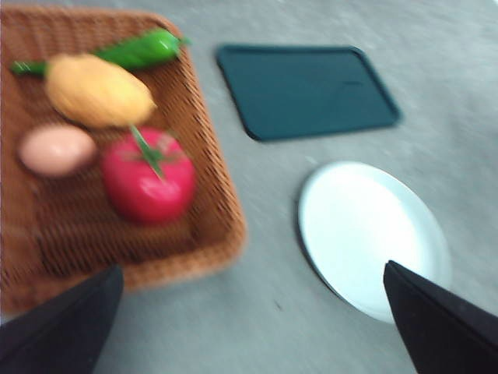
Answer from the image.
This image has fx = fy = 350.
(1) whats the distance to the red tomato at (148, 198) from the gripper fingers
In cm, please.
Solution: roughly 18.3 cm
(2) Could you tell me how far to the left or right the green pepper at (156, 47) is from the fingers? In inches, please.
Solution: left: 4.0 in
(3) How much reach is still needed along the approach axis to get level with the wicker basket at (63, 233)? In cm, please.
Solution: roughly 17.2 cm
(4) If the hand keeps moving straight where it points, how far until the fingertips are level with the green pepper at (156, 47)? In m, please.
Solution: roughly 0.289 m
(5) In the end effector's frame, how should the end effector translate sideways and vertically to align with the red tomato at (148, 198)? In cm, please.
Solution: left: 8.6 cm, down: 3.7 cm
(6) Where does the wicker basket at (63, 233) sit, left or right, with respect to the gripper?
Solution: left
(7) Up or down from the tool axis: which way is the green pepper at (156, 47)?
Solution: up
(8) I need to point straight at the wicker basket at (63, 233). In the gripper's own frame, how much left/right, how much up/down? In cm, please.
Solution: left: 16.8 cm, down: 7.6 cm
